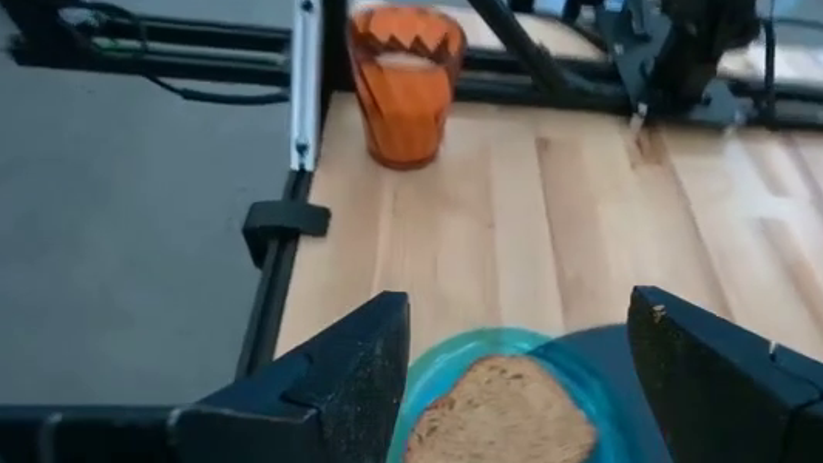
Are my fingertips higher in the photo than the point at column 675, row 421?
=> yes
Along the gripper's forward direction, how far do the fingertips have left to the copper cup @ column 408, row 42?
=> 0.334 m
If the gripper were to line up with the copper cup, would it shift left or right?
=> left
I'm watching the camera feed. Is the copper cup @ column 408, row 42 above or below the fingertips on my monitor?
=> above
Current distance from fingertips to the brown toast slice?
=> 0.218 m
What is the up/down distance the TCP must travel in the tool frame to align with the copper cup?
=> up: 0.045 m
